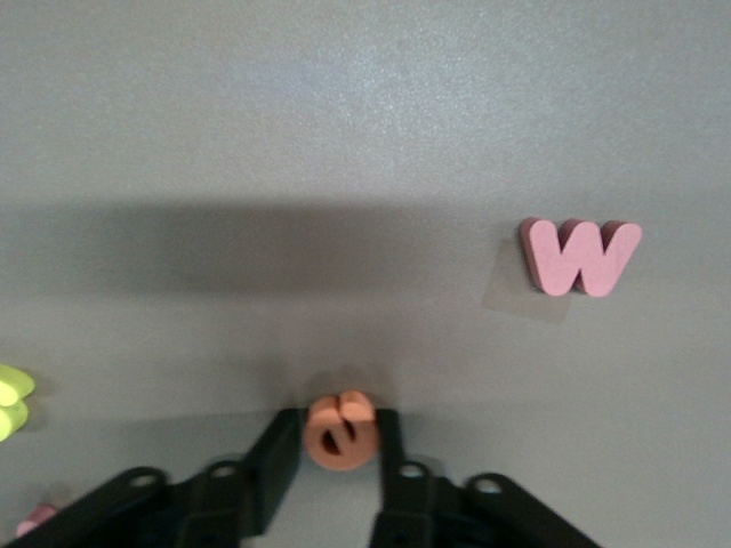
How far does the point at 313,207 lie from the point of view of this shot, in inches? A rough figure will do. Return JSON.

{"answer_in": 6}

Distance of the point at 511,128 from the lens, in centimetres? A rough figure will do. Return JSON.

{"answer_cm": 14}

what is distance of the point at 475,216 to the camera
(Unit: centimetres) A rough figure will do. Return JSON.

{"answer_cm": 14}

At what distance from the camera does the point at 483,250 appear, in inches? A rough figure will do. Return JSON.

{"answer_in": 6}

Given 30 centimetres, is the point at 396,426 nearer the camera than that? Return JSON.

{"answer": true}

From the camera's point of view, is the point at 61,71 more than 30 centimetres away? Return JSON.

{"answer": false}

